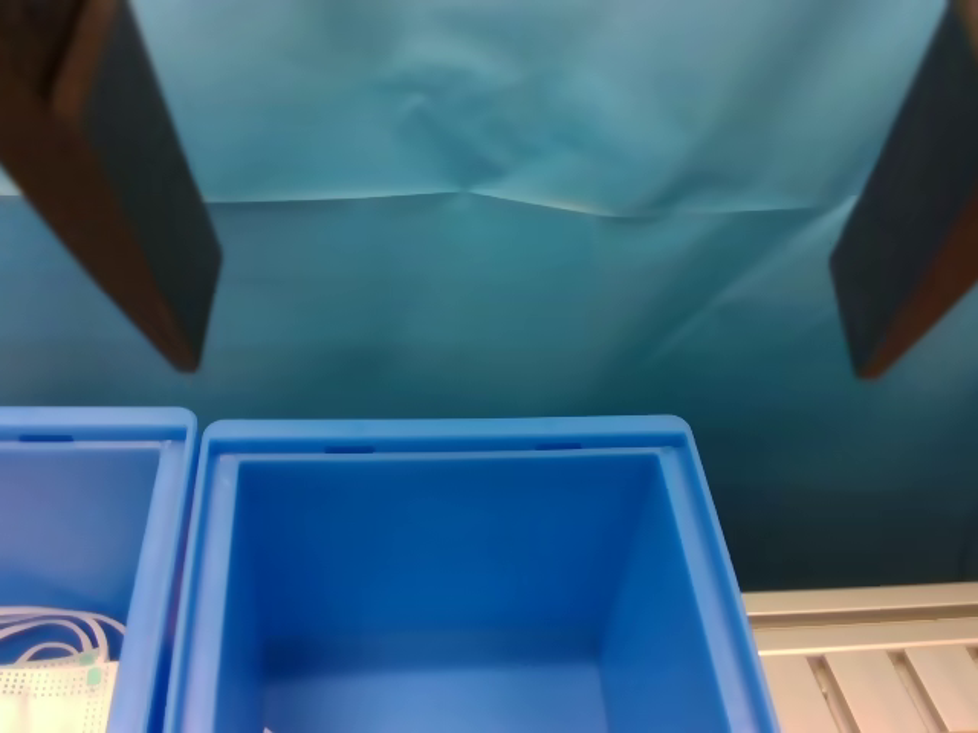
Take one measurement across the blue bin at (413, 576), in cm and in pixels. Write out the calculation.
Actual size: about 15.4 cm
Opposite edges: (187, 574), (732, 574)
Size in the image = 732 - 187 = 545 px
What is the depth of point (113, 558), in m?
0.325
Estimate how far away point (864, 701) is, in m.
0.411
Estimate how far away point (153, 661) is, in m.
0.236
